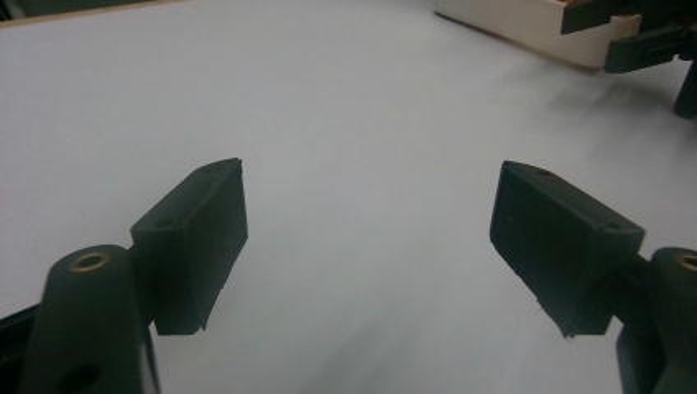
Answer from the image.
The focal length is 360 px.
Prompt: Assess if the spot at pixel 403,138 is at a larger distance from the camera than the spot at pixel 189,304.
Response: yes

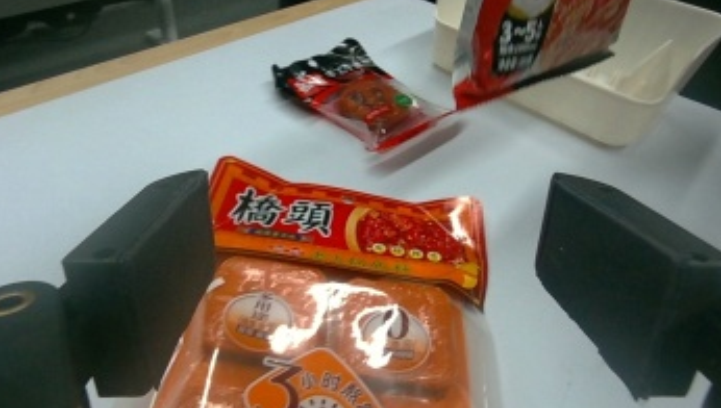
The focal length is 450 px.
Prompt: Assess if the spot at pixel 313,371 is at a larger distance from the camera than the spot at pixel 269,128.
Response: no

